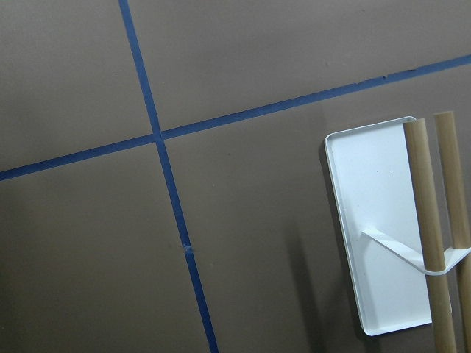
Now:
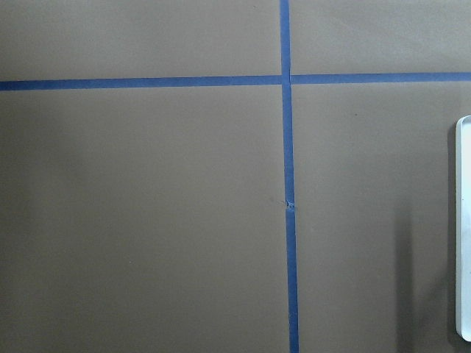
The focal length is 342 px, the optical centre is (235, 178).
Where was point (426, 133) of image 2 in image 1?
[297, 156]
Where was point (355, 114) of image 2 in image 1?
[228, 153]
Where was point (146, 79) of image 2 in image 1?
[34, 164]
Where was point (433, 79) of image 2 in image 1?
[293, 105]
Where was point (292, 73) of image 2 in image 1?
[162, 129]
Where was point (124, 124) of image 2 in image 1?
[26, 209]
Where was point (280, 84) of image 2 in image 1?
[154, 142]
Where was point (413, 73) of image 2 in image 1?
[273, 104]
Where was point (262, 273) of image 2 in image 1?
[176, 312]
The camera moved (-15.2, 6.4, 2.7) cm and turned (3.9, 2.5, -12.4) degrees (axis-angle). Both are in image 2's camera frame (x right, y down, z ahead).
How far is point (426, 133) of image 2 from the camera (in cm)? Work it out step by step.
Match in image 1: (297, 156)
Lens distortion: small
With the camera's turn undone = (297, 156) rotated by (-3.9, -2.5, 12.4) degrees = (283, 191)
Shift in x = 283 − 426 = -143 px
Pixels from centre = 283 − 235 = 48 px
Depth = (focal length × move right − pixels from centre × move ahead) ÷ shift = (342 × (-15.2) − 48 × 2.7) ÷ (-143) = (-5198.4 − 129.6) ÷ (-143) = -5328 ÷ (-143) = 37.3 cm
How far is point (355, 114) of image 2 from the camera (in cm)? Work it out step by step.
Match in image 1: (228, 153)
Lens distortion: small
With the camera's turn undone = (228, 153) rotated by (-3.9, -2.5, 12.4) degrees = (216, 174)
Shift in x = 216 − 355 = -139 px
Pixels from centre = 216 − 235 = -19 px
Depth = (focal length × move right − pixels from centre × move ahead) ÷ shift = (342 × (-15.2) − (-19) × 2.7) ÷ (-139) = (-5198.4 − (-51.3)) ÷ (-139) = -5147.1 ÷ (-139) = 37.0 cm
